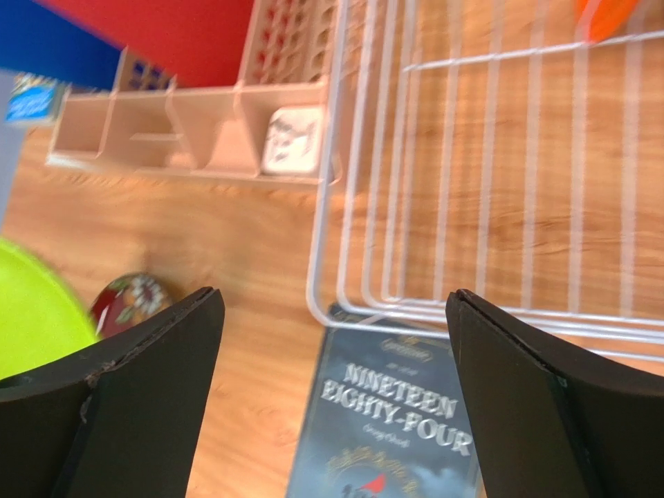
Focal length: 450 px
Weighing the spot at pixel <573, 110> against the spot at pixel <496, 335> for camera distance, the nearer is the spot at pixel <496, 335>.
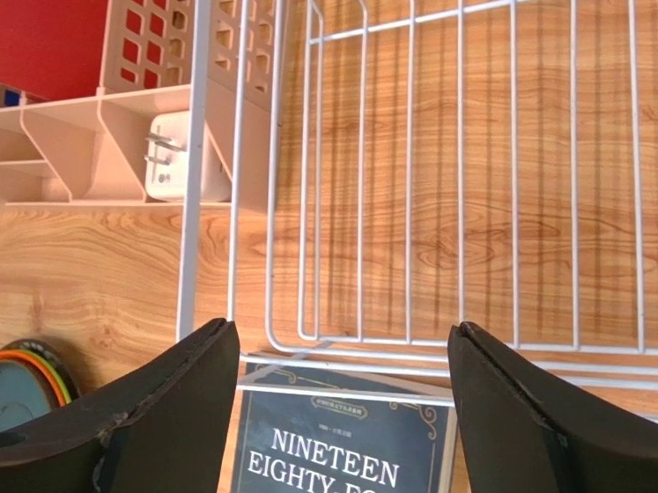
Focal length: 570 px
Weighing the spot at pixel <583, 40> against the spot at pixel <336, 93> for camera distance, the nearer is the spot at pixel <583, 40>.
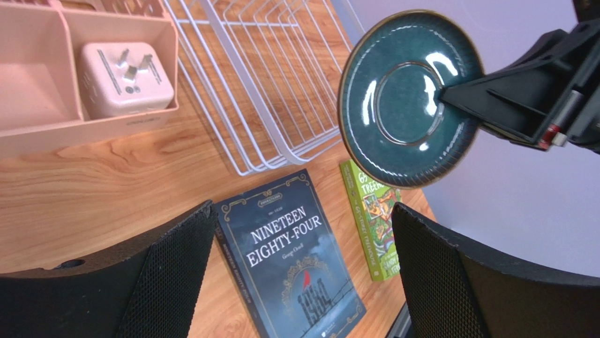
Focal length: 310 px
Weighing the spot at pixel <220, 153> against the spot at pixel <75, 132> for camera distance, the nearer is the spot at pixel <75, 132>.
